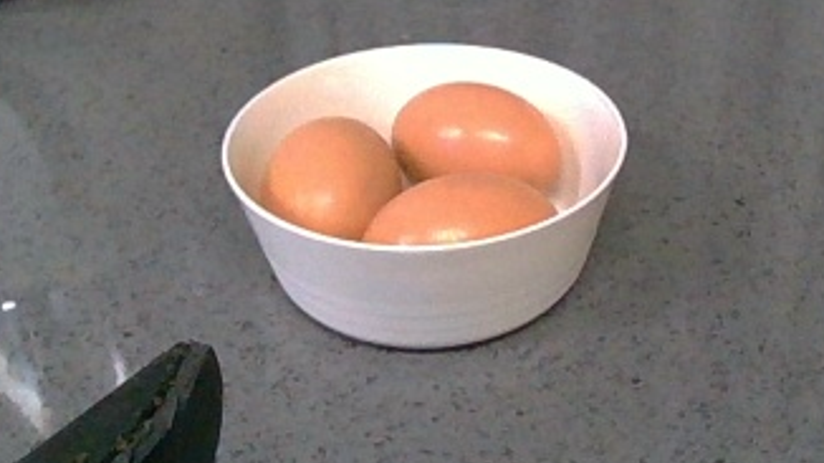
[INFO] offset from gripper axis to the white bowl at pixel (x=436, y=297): left by 3.3 cm; down by 9.3 cm
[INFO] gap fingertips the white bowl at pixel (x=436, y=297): 16.3 cm
